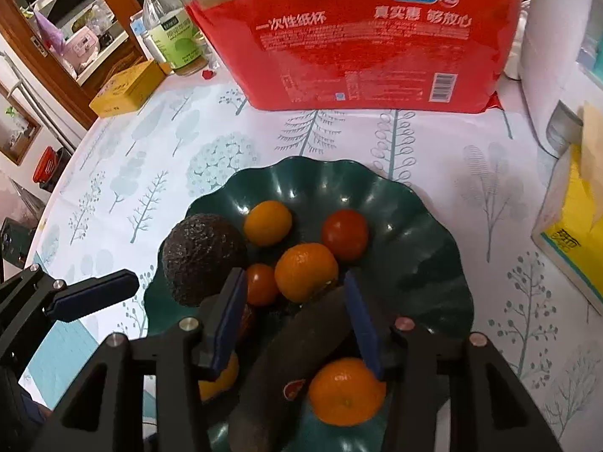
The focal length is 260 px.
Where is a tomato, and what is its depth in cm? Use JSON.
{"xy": [345, 233], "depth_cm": 16.4}
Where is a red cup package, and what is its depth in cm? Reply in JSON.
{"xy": [319, 12], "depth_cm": 14.5}
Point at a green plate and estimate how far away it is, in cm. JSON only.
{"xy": [410, 262], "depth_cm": 15.9}
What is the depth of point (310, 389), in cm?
12.6
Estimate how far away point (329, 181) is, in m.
0.20
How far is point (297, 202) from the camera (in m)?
0.20
